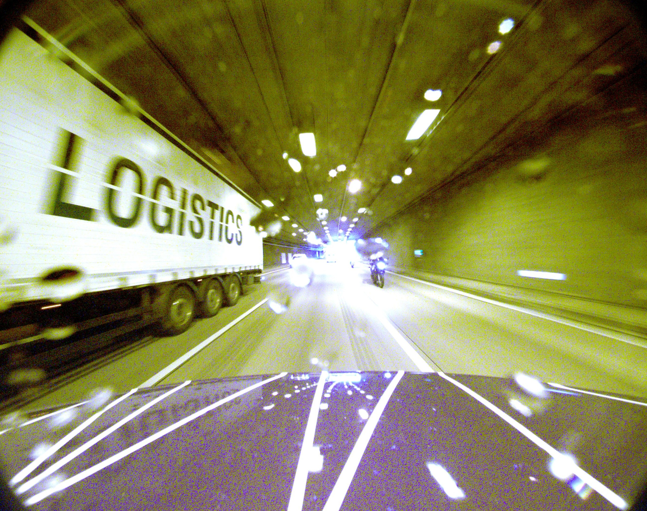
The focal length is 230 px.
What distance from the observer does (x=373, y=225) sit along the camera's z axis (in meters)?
28.3

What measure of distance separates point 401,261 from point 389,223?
5279 millimetres

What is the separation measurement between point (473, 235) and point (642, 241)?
539 cm

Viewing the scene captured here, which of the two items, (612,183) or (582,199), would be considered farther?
(582,199)

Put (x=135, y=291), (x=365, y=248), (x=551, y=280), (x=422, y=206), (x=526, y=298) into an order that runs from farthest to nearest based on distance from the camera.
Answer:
1. (x=365, y=248)
2. (x=422, y=206)
3. (x=526, y=298)
4. (x=551, y=280)
5. (x=135, y=291)

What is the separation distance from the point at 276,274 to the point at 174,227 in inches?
642

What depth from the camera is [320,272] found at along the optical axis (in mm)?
21070

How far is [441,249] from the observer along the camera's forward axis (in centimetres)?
1272

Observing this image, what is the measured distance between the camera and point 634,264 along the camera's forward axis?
4705mm

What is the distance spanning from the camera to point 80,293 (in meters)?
2.68

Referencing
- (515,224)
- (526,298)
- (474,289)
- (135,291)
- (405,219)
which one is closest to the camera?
(135,291)

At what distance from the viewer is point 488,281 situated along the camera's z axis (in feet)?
30.0

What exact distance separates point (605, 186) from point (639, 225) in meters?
1.09

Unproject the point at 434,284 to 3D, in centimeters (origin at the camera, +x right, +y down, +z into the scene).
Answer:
(557, 133, 1156)

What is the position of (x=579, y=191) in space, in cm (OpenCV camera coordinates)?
(631, -165, 563)

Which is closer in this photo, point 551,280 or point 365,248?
point 551,280

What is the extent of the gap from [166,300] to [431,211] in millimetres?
13804

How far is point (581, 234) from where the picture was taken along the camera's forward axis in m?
5.65

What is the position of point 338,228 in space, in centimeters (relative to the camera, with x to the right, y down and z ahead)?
(181, -390, 2971)

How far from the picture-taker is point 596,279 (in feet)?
17.7

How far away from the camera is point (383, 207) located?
1769 cm

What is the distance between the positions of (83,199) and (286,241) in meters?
44.2

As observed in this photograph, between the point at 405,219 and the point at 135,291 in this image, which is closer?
the point at 135,291
